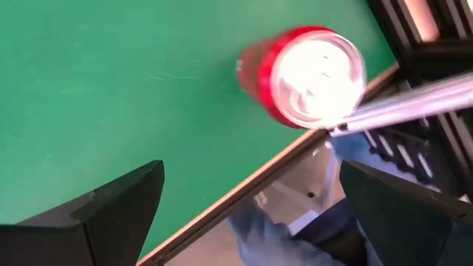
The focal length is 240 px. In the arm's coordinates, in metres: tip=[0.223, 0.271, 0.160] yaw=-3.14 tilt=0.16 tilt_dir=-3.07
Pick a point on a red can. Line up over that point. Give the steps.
Red can: at (303, 77)
Where the gripper would land: (223, 101)
Error right in the picture ≈ 0.034 m
Error up in the picture ≈ 0.037 m
Picture right, in the arm's axes = (cos(yaw), sin(yaw)) = (cos(-3.14), sin(-3.14)) = (-1.000, -0.002)
Picture up, in the arm's axes = (-sin(yaw), cos(yaw)) = (0.002, -1.000)
Move = error right * picture right + error up * picture up = 0.034 * (-1.000, -0.002) + 0.037 * (0.002, -1.000) = (-0.034, -0.037) m
Goal = tip + move = (0.223, 0.271) + (-0.034, -0.037) = (0.189, 0.234) m
Length of the move = sqrt((-0.034)^2 + (-0.037)^2) = 0.050 m
Already lined up (within 0.02 m)? 0.050 >= 0.02, so no
